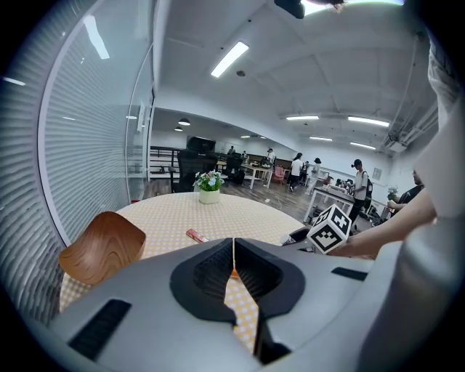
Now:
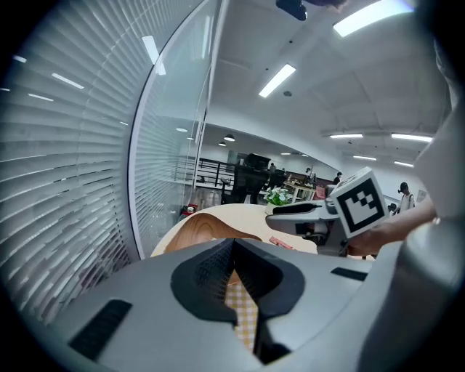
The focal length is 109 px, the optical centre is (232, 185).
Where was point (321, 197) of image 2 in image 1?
[279, 176]
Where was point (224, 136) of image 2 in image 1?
[178, 120]
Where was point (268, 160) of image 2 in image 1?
[216, 143]
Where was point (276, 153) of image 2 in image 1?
[236, 136]
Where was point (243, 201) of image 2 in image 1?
[193, 189]
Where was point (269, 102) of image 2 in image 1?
[222, 82]
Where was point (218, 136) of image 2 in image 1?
[172, 121]
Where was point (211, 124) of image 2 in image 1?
[162, 108]
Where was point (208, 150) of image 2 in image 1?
[163, 136]
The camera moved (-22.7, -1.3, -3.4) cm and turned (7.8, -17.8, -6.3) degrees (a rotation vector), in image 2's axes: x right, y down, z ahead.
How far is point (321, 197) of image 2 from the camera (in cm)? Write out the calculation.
Same point in image 1: (279, 176)
Lens distortion: too large to triangulate
Depth ≈ 401.1 cm
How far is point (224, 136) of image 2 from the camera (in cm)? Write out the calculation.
Same point in image 1: (178, 120)
Lens distortion: too large to triangulate
Depth ≈ 431.5 cm
